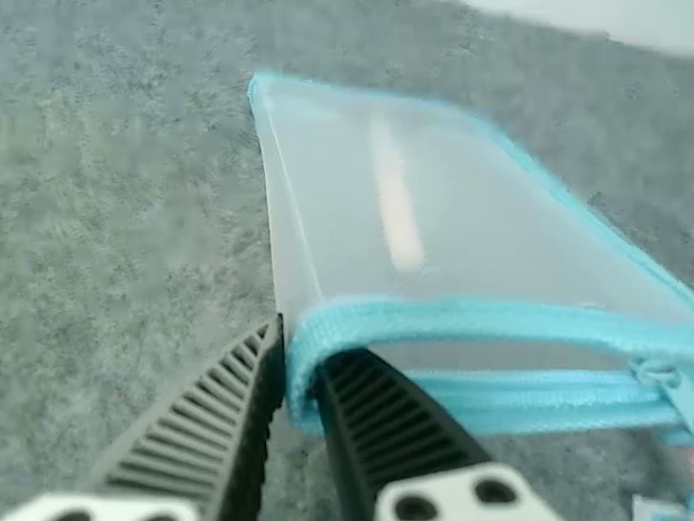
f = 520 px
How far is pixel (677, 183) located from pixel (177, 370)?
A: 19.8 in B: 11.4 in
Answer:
B: 11.4 in
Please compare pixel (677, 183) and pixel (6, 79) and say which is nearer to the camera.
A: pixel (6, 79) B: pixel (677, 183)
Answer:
A: pixel (6, 79)
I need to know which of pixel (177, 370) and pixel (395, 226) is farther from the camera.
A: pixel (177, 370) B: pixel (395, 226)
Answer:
B: pixel (395, 226)
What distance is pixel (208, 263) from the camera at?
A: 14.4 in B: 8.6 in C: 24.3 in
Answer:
B: 8.6 in
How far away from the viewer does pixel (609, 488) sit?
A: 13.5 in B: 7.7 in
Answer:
B: 7.7 in
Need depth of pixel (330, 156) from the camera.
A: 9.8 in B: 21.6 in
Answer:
A: 9.8 in
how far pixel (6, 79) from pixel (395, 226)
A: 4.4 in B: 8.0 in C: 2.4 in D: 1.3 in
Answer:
B: 8.0 in
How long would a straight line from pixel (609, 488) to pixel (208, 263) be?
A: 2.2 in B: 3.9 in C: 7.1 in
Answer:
C: 7.1 in
